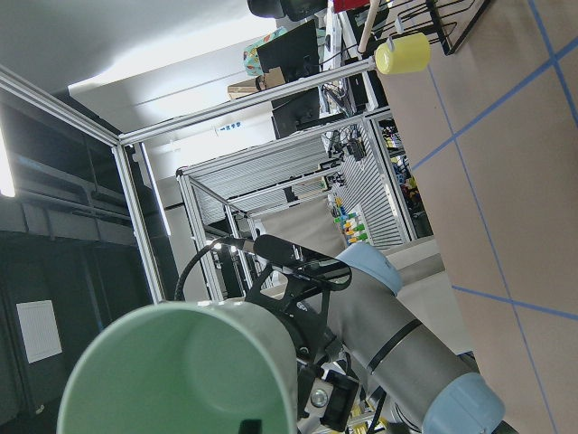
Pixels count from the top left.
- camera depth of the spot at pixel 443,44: 85.3 cm
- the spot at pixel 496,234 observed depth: 92.3 cm
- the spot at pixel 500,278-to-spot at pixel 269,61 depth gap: 119.6 cm
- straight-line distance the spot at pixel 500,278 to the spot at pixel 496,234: 11.9 cm
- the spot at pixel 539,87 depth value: 62.9 cm
